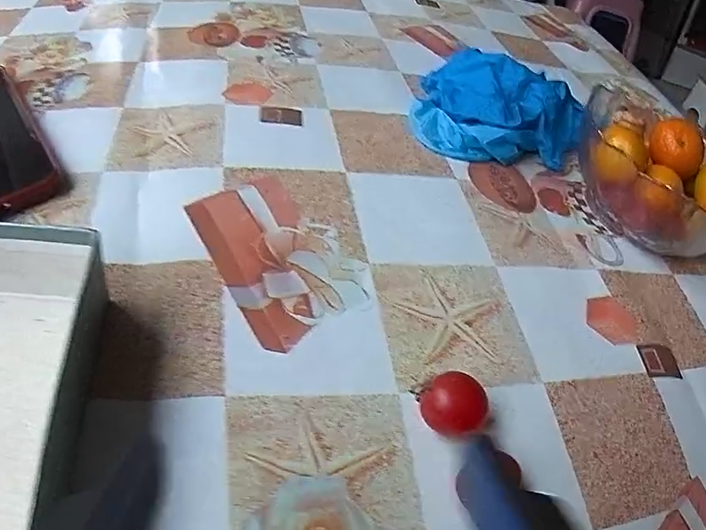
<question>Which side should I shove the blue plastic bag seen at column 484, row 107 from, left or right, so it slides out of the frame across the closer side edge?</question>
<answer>left</answer>
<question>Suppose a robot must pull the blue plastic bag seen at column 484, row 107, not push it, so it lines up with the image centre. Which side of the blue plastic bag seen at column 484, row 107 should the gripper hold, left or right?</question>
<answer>left</answer>
